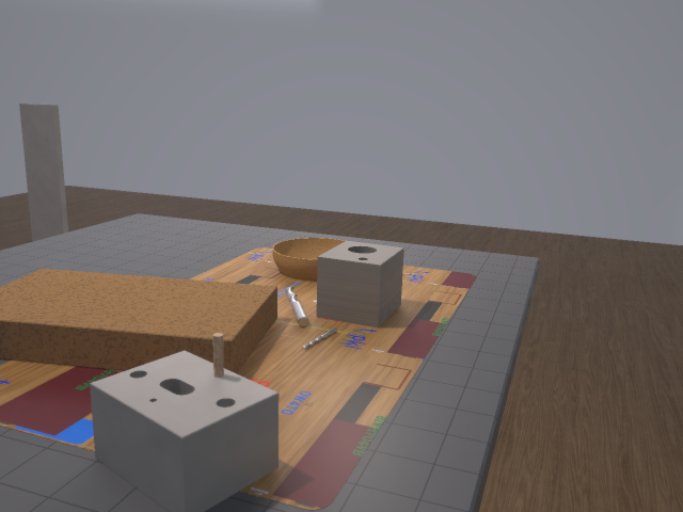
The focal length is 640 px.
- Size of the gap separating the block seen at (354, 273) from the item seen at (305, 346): 0.028 meters
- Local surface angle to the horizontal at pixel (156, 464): 90°
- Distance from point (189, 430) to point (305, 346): 0.239 meters
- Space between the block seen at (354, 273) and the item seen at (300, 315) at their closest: 0.012 meters
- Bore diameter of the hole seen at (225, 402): 0.011 meters
